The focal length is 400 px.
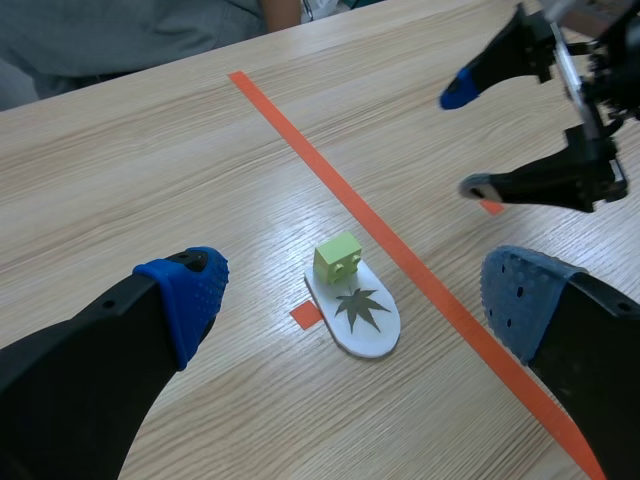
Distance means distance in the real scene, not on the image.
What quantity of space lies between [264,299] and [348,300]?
6.7 cm

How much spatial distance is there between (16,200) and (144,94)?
175 millimetres

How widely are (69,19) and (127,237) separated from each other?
0.488m

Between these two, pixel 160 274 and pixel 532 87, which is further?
pixel 532 87

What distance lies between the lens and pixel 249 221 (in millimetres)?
353

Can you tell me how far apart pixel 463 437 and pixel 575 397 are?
0.673ft

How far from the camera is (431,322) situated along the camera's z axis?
30.8 cm

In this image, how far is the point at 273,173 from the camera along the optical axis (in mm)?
385

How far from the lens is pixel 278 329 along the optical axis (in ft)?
0.985

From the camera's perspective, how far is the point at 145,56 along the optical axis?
2.112ft

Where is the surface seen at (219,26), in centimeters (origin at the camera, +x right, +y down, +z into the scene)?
(-16.9, -36.0, 63.3)

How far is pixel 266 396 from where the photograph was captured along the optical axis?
0.897ft

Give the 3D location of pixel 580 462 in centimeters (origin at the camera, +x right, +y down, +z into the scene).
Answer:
(17.1, 14.3, 25.8)

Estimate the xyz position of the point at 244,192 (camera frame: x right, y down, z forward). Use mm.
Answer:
(-74, -52, 371)

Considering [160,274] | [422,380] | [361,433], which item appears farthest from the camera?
[422,380]

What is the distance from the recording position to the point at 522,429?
268mm

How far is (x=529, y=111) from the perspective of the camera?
1.487ft

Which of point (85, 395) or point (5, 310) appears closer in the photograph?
point (85, 395)

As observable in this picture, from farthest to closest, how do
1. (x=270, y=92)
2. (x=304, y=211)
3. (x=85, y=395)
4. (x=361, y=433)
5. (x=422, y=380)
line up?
(x=270, y=92) → (x=304, y=211) → (x=422, y=380) → (x=361, y=433) → (x=85, y=395)

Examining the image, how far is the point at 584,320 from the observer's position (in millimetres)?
80

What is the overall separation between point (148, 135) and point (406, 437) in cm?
37.1

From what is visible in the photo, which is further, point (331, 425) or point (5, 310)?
point (5, 310)

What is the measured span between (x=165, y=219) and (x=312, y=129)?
0.586ft
